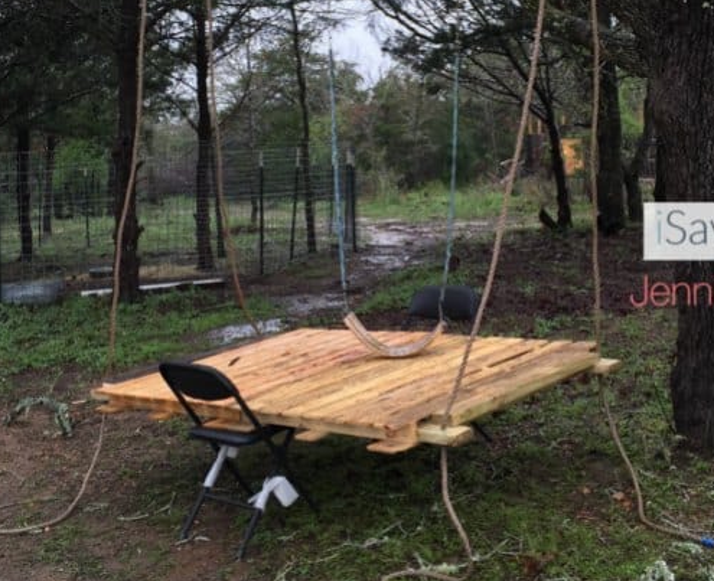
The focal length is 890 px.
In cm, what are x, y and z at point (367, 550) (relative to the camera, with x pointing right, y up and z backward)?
(4, -99, -342)

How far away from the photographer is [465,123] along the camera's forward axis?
2055cm

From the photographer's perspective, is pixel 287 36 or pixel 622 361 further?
pixel 287 36

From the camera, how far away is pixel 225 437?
354 cm

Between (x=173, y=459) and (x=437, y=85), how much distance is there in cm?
933

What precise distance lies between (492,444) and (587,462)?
553 mm

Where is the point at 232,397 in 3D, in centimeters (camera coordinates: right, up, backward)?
(-46, -40, -339)

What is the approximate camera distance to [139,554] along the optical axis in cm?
363

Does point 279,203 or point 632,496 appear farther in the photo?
point 279,203

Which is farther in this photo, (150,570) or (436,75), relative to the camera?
(436,75)

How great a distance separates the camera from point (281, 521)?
3779mm

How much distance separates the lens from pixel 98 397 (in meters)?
4.11

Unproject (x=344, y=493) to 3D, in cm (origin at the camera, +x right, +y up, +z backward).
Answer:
(-6, -91, -402)

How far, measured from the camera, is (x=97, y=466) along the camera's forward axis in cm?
479

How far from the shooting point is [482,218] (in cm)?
1713

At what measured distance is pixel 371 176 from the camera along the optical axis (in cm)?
2065

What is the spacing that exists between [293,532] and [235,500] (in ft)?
1.39

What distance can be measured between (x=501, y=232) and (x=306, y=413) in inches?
38.5

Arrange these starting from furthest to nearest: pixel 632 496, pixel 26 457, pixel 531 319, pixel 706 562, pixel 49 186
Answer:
pixel 49 186, pixel 531 319, pixel 26 457, pixel 632 496, pixel 706 562

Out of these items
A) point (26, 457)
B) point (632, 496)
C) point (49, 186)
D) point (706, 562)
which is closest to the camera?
point (706, 562)

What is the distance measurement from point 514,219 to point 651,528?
504 inches

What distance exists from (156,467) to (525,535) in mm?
2115

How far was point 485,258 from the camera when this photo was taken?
1085 cm
